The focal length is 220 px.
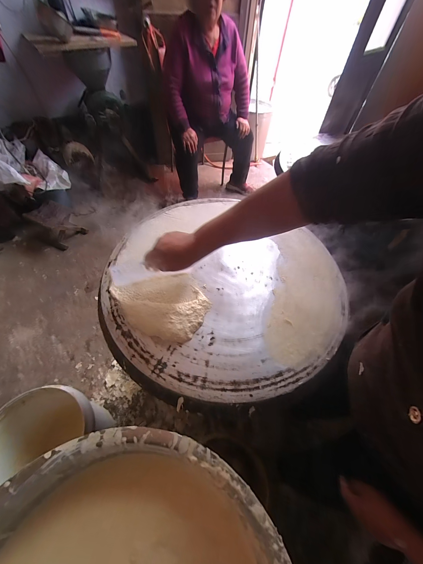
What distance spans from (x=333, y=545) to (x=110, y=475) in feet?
3.00

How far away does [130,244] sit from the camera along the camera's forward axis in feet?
2.05

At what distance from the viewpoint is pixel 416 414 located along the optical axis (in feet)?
0.66

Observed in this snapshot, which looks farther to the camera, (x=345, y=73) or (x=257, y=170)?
(x=257, y=170)

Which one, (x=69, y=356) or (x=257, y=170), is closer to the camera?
(x=69, y=356)

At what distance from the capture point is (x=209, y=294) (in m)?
0.53

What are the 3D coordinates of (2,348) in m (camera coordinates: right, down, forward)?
(-1.079, 0.342, 1.135)

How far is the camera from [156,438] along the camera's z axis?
15.76 inches

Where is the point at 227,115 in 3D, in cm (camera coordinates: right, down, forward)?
(12.2, -125.3, 164.8)

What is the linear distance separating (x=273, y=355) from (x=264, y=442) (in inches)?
26.96

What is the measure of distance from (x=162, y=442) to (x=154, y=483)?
108 mm

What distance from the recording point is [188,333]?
0.47m

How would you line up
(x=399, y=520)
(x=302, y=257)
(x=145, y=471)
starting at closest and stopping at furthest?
(x=399, y=520), (x=145, y=471), (x=302, y=257)

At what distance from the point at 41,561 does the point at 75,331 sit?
101.3cm

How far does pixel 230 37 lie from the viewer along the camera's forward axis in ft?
4.70

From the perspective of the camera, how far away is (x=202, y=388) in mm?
421

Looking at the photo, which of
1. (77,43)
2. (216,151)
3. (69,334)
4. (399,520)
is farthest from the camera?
(216,151)

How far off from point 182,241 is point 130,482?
0.47 m

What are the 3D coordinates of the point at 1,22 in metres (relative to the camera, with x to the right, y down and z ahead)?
(-1.218, -1.508, 1.274)

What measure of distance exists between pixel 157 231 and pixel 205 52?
4.590 feet

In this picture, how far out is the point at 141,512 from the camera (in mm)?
397

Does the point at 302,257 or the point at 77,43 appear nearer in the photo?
the point at 302,257

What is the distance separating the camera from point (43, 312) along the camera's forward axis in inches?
49.82
